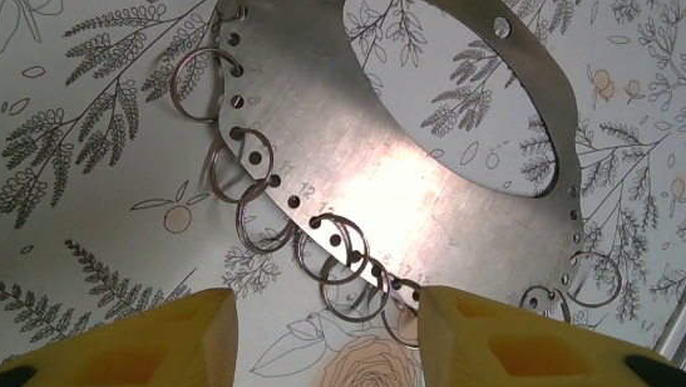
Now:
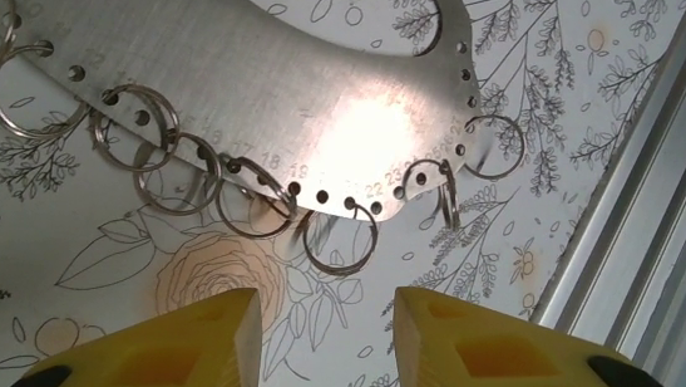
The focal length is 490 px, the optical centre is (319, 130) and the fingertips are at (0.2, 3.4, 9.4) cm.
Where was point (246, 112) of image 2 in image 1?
[410, 239]
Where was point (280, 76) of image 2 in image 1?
[436, 209]
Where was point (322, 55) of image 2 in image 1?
[467, 193]
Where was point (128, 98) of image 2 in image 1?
[327, 224]
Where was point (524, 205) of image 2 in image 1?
[609, 329]
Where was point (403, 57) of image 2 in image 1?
[526, 196]
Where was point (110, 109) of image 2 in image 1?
[313, 232]
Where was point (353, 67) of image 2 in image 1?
[488, 204]
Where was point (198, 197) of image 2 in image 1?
[363, 306]
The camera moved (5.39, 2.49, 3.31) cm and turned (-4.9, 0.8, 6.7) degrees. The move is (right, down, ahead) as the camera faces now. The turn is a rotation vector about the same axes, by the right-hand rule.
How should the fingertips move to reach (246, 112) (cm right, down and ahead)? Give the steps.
Match in image 1: (410, 239)
Lens distortion: small
Without the rotation = (410, 239) rotated by (4.9, -0.8, -6.7) degrees = (411, 185)
Parallax in x = 411 - 246 = 165 px
Pixels from centre = 411 - 319 = 92 px
Depth = (focal length * move right - pixels from centre * move ahead) / parallax = (490 * 5.39 - 92 * 3.31) / 165 = (2641.1 - 304.52) / 165 = 2336.58 / 165 = 14.2 cm
Right of the camera = (x - centre x) * depth / focal length = (246 - 319) * 14.2 / 490 = -2.1 cm
Down from the camera = (y - centre y) * depth / focal length = (112 - 130) * 14.2 / 490 = -0.5 cm
Offset = (right, down, depth) - fingertips = (-2.1, -0.5, 14.2) - (0.2, 3.4, 9.4) = (-2.3, -3.9, 4.8) cm
Between the fingers? no
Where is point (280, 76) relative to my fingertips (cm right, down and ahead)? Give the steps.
Match in image 1: (436, 209)
Lens distortion: small
Without the rotation = (436, 209) rotated by (4.9, -0.8, -6.7) degrees = (434, 153)
Parallax in x = 434 - 280 = 154 px
Pixels from centre = 434 - 319 = 115 px
Depth = (focal length * move right - pixels from centre * move ahead) / parallax = (490 * 5.39 - 115 * 3.31) / 154 = (2641.1 - 380.65) / 154 = 2260.45 / 154 = 14.7 cm
Right of the camera = (x - centre x) * depth / focal length = (280 - 319) * 14.7 / 490 = -1.2 cm
Down from the camera = (y - centre y) * depth / focal length = (76 - 130) * 14.7 / 490 = -1.6 cm
Offset = (right, down, depth) - fingertips = (-1.2, -1.6, 14.7) - (0.2, 3.4, 9.4) = (-1.4, -5.0, 5.3) cm
Between the fingers? no
